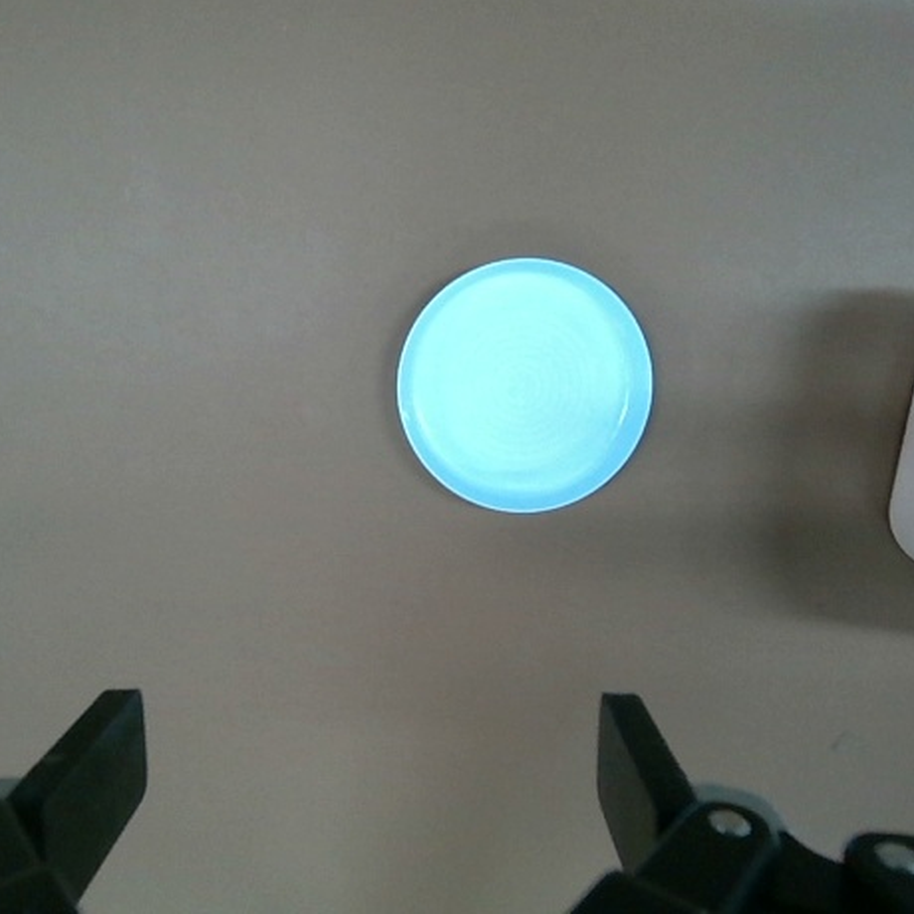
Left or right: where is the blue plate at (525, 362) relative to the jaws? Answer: That's right.
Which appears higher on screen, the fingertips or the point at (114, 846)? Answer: In the picture, the fingertips appear higher than the point at (114, 846).
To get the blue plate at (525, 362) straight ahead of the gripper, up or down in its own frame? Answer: Go up.
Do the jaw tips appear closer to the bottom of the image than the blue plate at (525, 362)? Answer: Yes.
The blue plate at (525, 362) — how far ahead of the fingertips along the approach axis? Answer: 41.8 cm from the fingertips.
